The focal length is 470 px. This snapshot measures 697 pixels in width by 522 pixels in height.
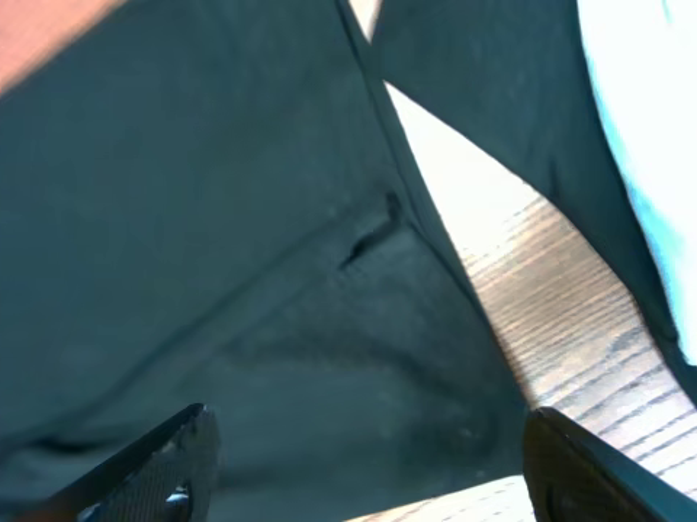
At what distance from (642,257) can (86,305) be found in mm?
304

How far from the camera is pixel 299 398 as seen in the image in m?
0.259

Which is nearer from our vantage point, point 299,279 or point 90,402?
point 299,279

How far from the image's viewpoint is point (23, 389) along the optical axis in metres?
0.320

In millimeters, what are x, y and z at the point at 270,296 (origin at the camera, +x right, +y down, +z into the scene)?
(-41, 19, 256)

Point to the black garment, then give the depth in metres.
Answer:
(170, 218), 0.269 metres

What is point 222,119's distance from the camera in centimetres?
25.1

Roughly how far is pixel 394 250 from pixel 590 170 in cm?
9.4

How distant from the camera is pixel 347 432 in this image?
0.830ft

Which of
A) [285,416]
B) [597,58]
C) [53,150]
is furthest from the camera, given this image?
[53,150]

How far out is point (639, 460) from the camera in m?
0.210

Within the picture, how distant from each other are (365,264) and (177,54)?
0.150 metres

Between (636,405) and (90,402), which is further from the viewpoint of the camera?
(90,402)

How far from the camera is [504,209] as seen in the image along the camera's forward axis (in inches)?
8.43

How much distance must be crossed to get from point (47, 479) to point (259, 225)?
0.237 metres

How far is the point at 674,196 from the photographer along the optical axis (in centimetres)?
17.3

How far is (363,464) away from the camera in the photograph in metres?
0.253

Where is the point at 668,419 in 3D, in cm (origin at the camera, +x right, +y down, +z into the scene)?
(14.4, 7.2, 20.4)
